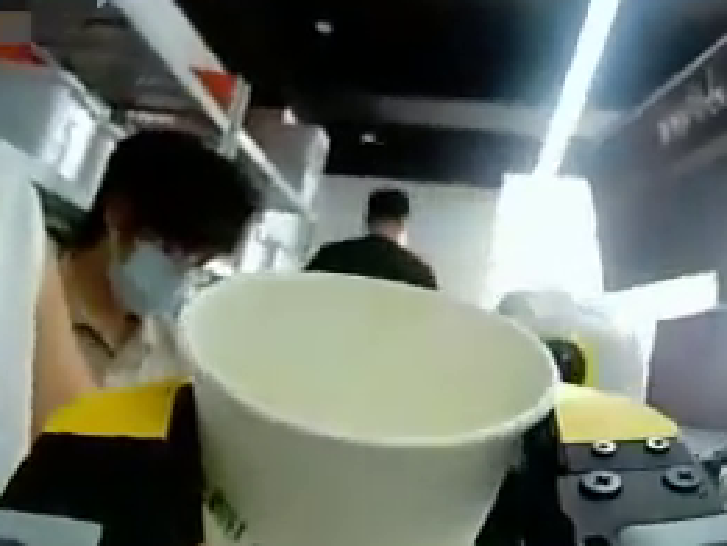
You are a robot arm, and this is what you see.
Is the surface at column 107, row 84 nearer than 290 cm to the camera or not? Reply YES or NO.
YES.

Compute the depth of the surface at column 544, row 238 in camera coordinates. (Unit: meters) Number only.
5.144

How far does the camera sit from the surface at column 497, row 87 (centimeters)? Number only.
397.7

